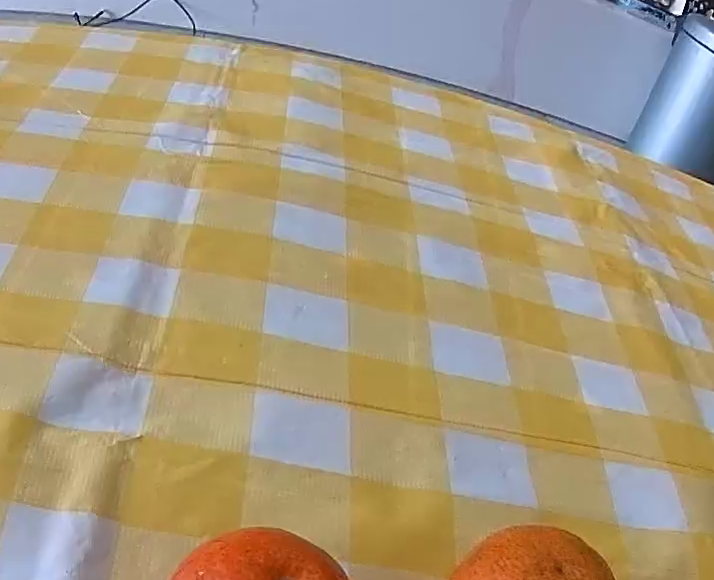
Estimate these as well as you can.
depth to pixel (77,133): 33 centimetres
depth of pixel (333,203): 33 centimetres
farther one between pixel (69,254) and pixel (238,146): Pixel (238,146)
